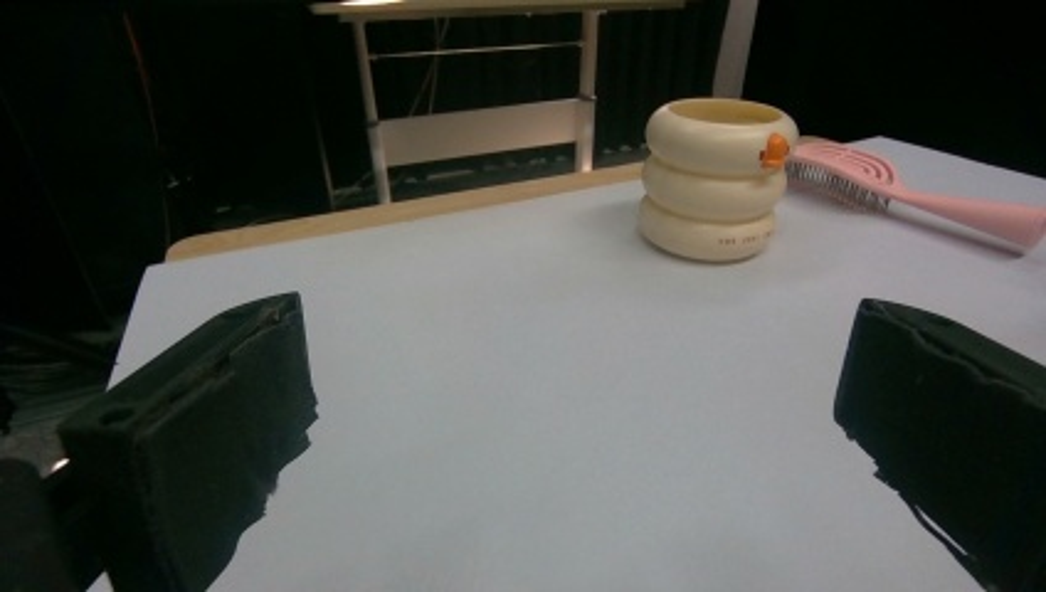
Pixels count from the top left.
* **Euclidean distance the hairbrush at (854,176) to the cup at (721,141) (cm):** 20.2
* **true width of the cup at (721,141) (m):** 0.096
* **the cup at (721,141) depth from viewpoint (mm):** 345
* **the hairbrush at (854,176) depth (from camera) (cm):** 46.6
